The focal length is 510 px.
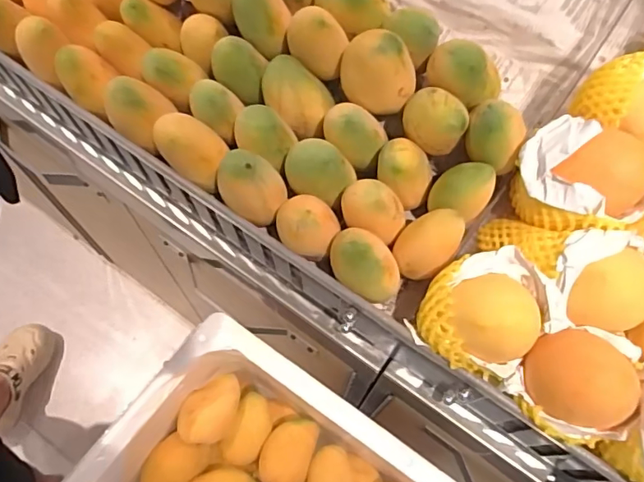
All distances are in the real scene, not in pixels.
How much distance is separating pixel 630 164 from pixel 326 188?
9.70 inches

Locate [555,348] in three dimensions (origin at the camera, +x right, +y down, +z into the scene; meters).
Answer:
(0.182, 0.084, 0.390)

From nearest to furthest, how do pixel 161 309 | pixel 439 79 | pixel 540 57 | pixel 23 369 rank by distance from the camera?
pixel 439 79 → pixel 540 57 → pixel 23 369 → pixel 161 309

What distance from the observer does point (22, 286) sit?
1365 mm

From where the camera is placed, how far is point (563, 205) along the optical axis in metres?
0.394

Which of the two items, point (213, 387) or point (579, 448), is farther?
point (213, 387)

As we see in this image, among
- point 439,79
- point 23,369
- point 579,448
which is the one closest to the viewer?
point 579,448

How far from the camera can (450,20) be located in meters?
0.555

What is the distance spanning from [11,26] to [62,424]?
3.284 ft

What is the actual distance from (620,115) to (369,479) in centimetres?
50.6

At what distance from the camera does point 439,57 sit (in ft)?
1.492

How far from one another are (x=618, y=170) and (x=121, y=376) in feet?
4.039

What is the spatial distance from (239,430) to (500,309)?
0.400m

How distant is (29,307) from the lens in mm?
1352

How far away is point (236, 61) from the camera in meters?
0.498

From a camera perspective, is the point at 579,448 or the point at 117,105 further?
the point at 117,105

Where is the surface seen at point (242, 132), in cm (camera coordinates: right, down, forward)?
(-7.0, -9.6, 45.8)

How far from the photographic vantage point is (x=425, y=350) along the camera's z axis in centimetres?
51.2

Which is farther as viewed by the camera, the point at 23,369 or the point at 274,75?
the point at 23,369

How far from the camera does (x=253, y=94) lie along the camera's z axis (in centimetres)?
52.0

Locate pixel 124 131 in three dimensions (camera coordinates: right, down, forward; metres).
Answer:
(-0.190, -0.105, 0.499)

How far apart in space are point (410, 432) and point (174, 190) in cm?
40.4

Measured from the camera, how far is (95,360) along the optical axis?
1309 mm
